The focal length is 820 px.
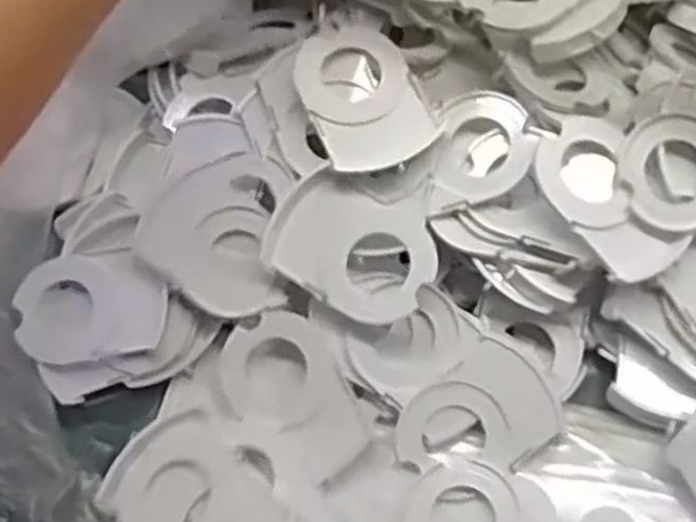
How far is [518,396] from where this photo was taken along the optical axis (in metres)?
0.38

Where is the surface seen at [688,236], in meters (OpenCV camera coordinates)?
(0.154, -0.011, 0.361)

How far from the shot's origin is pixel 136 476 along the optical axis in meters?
0.38

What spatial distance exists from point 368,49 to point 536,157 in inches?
3.98

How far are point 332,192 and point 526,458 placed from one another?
0.506 feet

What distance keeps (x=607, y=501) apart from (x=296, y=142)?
224mm

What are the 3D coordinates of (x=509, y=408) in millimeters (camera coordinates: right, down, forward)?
(77, 69, 381)

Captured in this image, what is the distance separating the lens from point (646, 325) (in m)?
0.38

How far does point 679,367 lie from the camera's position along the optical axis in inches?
14.67

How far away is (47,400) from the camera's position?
0.41m

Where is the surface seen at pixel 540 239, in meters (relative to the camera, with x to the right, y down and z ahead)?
(0.090, -0.010, 0.374)

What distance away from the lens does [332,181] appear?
1.282 ft

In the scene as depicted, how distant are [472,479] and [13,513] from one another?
20.5 cm

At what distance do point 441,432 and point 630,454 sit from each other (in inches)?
3.66

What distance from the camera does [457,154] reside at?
395 mm

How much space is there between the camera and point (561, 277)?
1.261 ft

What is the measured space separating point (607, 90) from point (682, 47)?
5.3 centimetres

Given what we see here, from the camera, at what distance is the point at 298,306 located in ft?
1.32
